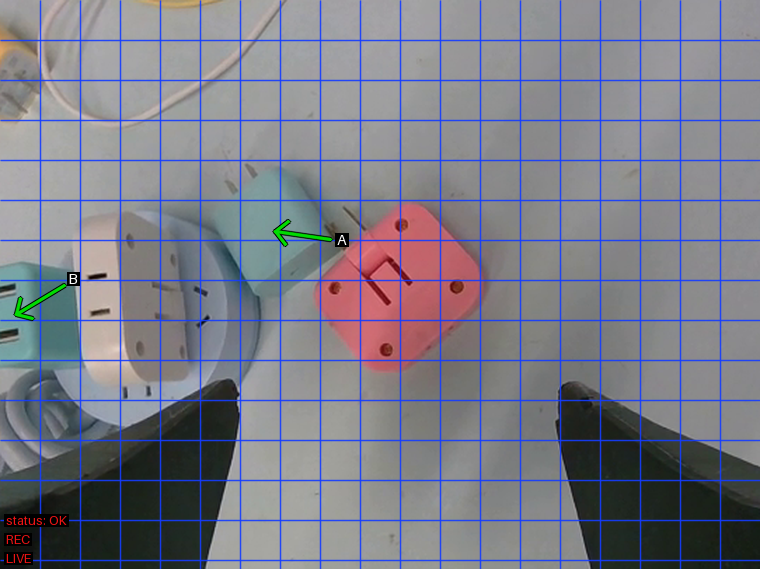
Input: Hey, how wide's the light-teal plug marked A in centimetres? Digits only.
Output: 4.3
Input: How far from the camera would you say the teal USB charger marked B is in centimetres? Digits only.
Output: 21.0
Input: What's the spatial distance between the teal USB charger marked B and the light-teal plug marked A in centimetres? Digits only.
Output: 10.5
